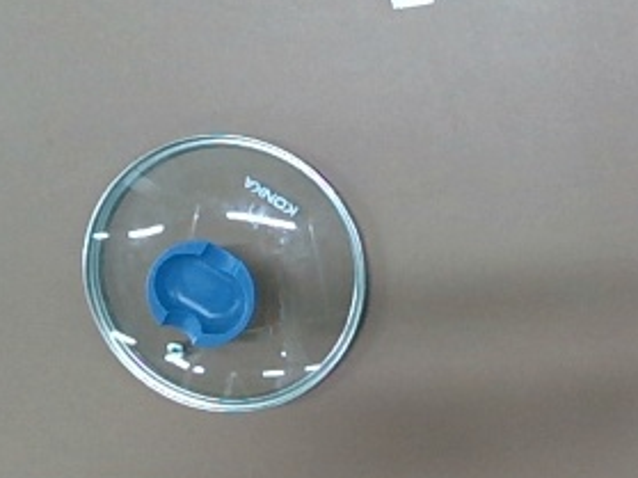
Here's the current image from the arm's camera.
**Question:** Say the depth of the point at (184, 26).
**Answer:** 544mm

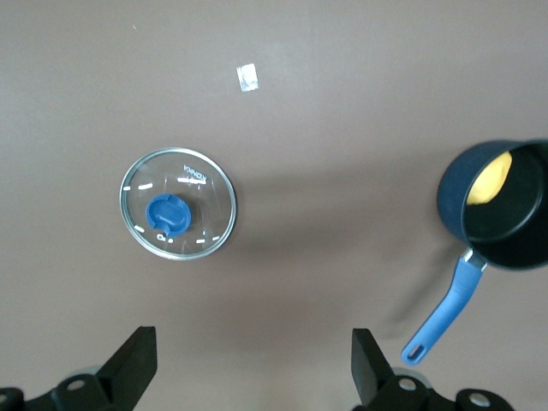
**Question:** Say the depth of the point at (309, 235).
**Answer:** 509mm

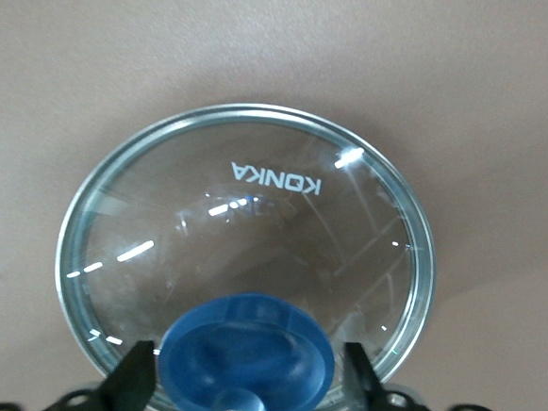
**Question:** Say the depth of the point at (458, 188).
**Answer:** 161mm

